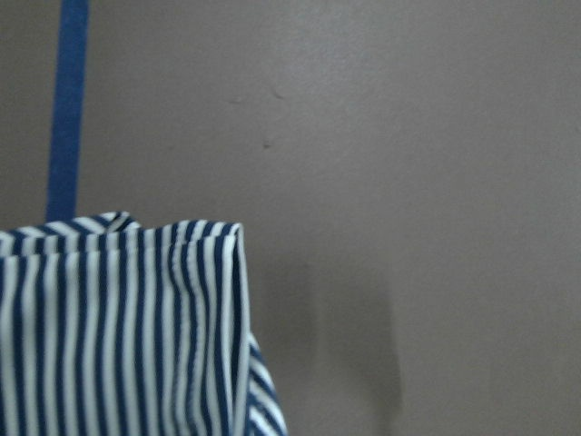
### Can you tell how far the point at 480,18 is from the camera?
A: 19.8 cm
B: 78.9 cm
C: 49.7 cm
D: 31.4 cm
A

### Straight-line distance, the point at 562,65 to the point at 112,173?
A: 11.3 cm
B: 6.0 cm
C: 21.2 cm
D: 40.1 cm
C

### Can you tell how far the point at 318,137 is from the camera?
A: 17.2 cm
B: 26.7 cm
A

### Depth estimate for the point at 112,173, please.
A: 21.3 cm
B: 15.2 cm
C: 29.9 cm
B

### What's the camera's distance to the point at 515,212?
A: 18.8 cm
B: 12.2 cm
A

